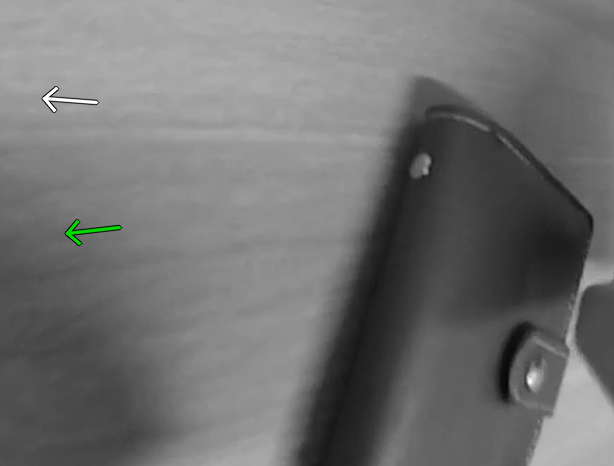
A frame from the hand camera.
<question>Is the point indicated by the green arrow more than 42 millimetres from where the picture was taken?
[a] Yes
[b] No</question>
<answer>a</answer>
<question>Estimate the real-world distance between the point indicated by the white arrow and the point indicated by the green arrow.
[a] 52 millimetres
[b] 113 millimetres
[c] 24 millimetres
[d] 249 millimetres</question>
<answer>c</answer>
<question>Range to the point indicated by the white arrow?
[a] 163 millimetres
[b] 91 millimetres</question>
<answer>b</answer>
